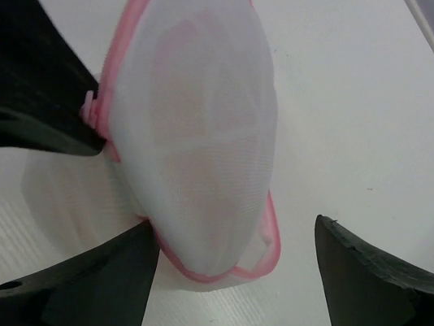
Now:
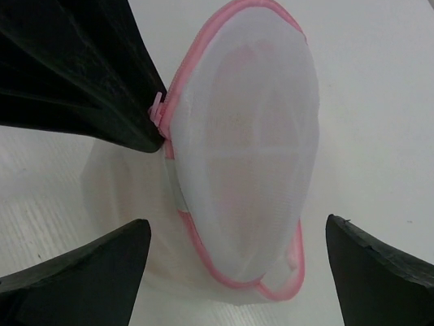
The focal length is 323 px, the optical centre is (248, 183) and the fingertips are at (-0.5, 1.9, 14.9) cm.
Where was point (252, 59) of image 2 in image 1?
[192, 35]
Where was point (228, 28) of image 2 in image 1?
[159, 1]
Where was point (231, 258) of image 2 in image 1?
[202, 256]
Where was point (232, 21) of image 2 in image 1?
out of view
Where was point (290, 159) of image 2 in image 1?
[250, 141]
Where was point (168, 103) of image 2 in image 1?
[102, 100]
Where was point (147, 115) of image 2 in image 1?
[79, 119]
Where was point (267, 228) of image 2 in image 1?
[235, 220]
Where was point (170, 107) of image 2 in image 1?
[105, 105]
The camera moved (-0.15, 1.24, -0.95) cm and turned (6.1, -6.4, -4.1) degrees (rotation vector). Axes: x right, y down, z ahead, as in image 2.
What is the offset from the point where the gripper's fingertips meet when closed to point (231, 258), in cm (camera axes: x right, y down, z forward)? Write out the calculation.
Match in image 1: (202, 256)
Lens distortion: small
Without the rotation = (202, 256) rotated by (-6.1, 6.4, 4.1) degrees = (231, 290)
Disparity in y = 290 - 258 = 32 px
Pixels from centre = 290 - 183 = 107 px
Depth = (focal length * move down - pixels from centre * move ahead) / disparity = (323 * 1.24 - 107 * (-0.95)) / 32 = (400.52 - (-101.65)) / 32 = 502.17 / 32 = 15.7 cm
Right of the camera = (x - centre x) * depth / focal length = (231 - 248) * 15.7 / 323 = -0.8 cm
Down from the camera = (y - centre y) * depth / focal length = (258 - 183) * 15.7 / 323 = 3.6 cm
Offset = (right, down, depth) - fingertips = (-0.8, 3.6, 15.7) - (-0.5, 1.9, 14.9) = (-0.3, 1.7, 0.8) cm
Between the fingers? maybe
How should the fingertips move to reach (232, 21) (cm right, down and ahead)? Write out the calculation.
Match in image 1: out of view, so can't triangulate
Estimated depth: about 15.0 cm
Right of the camera = (x - centre x) * depth / focal length = (232 - 248) * 15.0 / 323 = -0.7 cm
Down from the camera = (y - centre y) * depth / focal length = (21 - 183) * 15.0 / 323 = -7.5 cm
Offset = (right, down, depth) - fingertips = (-0.7, -7.5, 15.0) - (-0.5, 1.9, 14.9) = (-0.2, -9.4, 0.1) cm
Between the fingers? no
